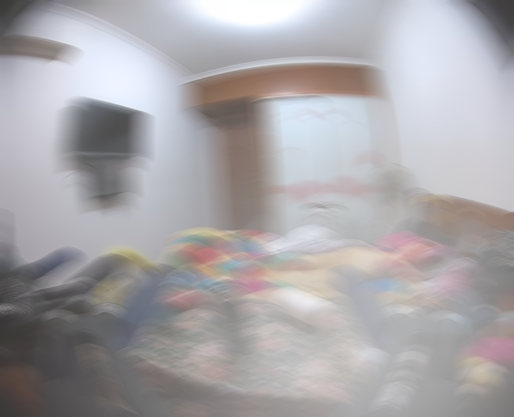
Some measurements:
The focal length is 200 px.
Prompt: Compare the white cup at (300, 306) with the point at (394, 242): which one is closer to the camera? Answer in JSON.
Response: {"value": "white cup at (300, 306)"}

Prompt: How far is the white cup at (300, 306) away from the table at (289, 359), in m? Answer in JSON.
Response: {"value_m": 0.15}

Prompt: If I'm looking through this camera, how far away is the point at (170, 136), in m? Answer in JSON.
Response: {"value_m": 2.08}

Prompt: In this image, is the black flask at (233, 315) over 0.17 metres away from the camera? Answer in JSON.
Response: {"value": true}

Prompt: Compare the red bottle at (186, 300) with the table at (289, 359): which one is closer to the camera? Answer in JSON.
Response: {"value": "table"}

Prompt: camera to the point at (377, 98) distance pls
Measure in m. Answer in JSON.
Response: {"value_m": 1.84}

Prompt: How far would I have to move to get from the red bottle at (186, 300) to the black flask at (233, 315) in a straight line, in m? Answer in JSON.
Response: {"value_m": 0.29}

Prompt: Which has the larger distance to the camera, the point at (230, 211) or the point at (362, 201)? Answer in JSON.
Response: {"value": "point at (230, 211)"}

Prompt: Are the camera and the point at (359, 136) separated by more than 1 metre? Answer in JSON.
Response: {"value": true}

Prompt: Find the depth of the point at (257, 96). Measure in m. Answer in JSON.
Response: {"value_m": 2.25}

